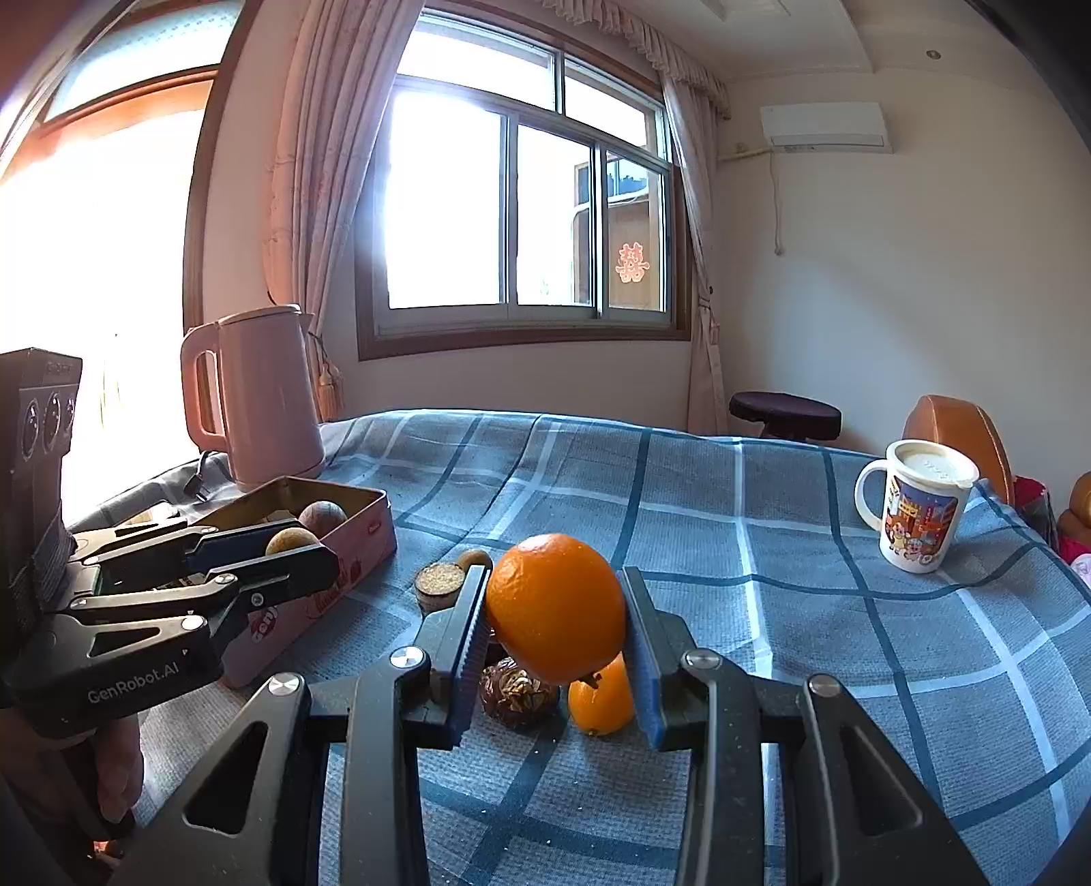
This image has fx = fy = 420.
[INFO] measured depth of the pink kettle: 44 centimetres
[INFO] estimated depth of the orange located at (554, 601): 9 centimetres
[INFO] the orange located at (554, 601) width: 3 centimetres
